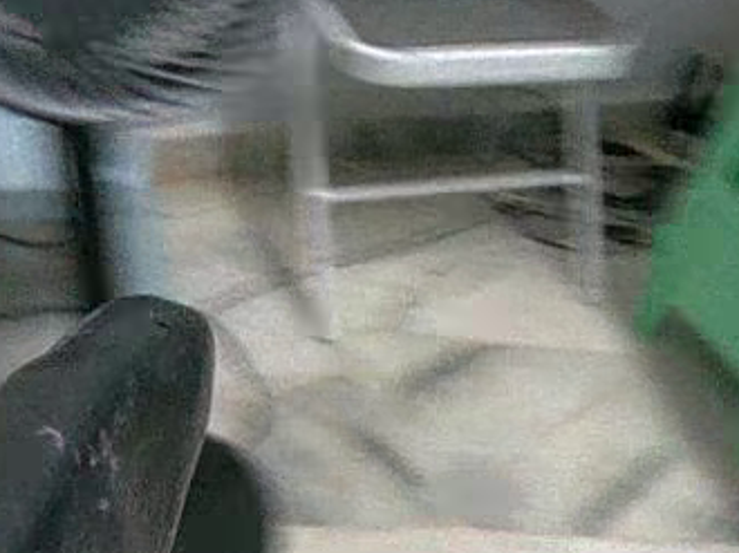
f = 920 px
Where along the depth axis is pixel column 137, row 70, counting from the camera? 51.5 centimeters
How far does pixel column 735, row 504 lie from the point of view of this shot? 101.9 centimeters
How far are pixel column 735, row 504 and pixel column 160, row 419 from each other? 106.6 centimeters
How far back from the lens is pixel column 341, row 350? 116.4 centimeters
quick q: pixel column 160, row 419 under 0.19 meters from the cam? Yes
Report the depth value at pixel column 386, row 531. 95.7 centimeters
